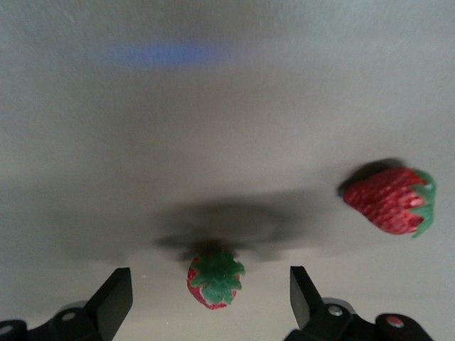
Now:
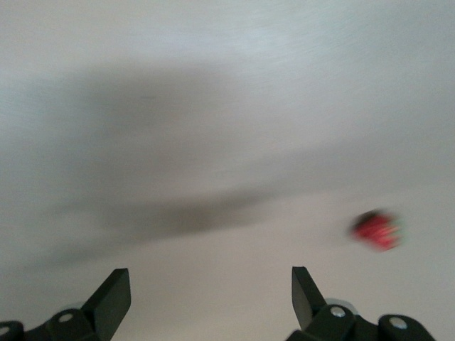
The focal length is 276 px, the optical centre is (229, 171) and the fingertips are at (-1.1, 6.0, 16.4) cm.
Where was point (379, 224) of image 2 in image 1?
[408, 182]
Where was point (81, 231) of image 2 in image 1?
out of view
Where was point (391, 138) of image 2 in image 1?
out of view
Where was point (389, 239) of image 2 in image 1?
[411, 218]
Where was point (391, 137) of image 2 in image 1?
out of view
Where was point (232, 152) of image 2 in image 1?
out of view
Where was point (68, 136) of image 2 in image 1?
out of view
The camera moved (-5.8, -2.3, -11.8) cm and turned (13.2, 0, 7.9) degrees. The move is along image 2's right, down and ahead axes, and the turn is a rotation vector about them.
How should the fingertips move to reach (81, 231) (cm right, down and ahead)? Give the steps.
Match in image 1: out of view, so can't triangulate
Estimated depth ~ 23.3 cm
Right of the camera = (x - centre x) * depth / focal length = (81 - 229) * 23.3 / 276 = -12.5 cm
Down from the camera = (y - centre y) * depth / focal length = (231 - 171) * 23.3 / 276 = 5.1 cm
Offset = (right, down, depth) - fingertips = (-12.5, 5.1, 23.3) - (-1.1, 6.0, 16.4) = (-11.4, -0.9, 6.9) cm
Between the fingers? no
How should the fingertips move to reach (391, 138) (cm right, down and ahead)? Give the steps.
Match in image 1: out of view, so can't triangulate
Estimated depth ~ 22.6 cm
Right of the camera = (x - centre x) * depth / focal length = (391 - 229) * 22.6 / 276 = 13.3 cm
Down from the camera = (y - centre y) * depth / focal length = (138 - 171) * 22.6 / 276 = -2.7 cm
Offset = (right, down, depth) - fingertips = (13.3, -2.7, 22.6) - (-1.1, 6.0, 16.4) = (14.4, -8.7, 6.2) cm
Between the fingers? no
